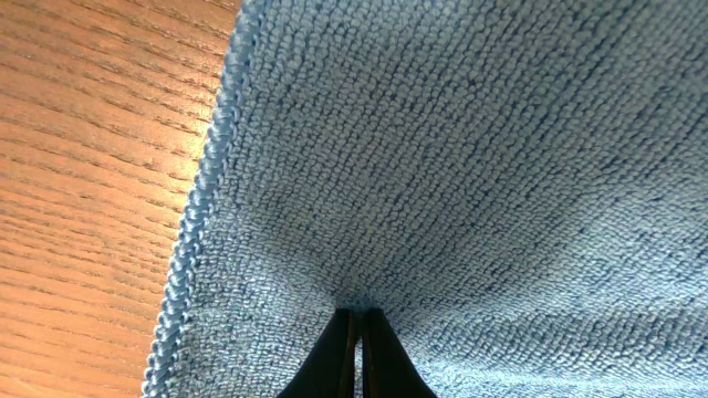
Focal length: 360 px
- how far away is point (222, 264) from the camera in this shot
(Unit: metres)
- I'd say 0.084 m.
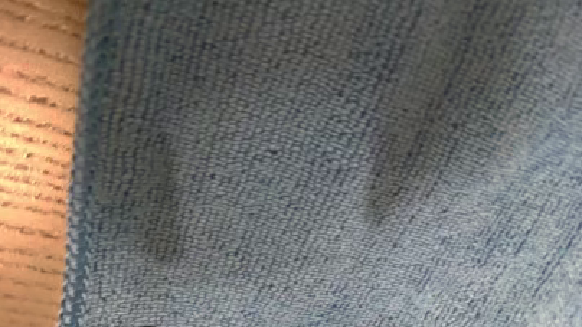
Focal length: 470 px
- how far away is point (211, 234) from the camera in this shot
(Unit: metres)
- I'd say 0.109 m.
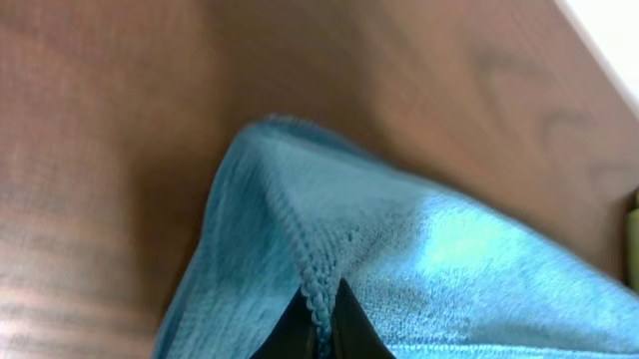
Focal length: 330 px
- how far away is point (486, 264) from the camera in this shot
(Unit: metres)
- I'd say 0.195 m.
